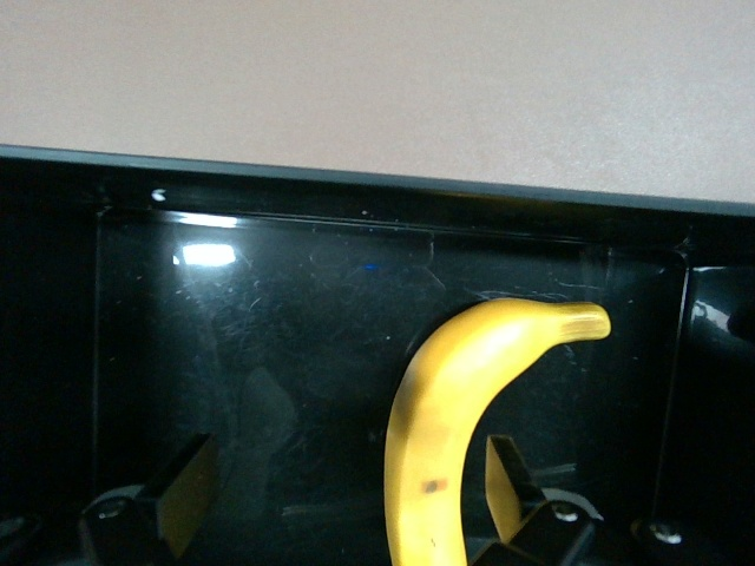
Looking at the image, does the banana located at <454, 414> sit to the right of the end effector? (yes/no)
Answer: yes
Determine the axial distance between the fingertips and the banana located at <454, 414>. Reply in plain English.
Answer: The gripper's remaining advance to be level with the banana located at <454, 414> is 35 mm.
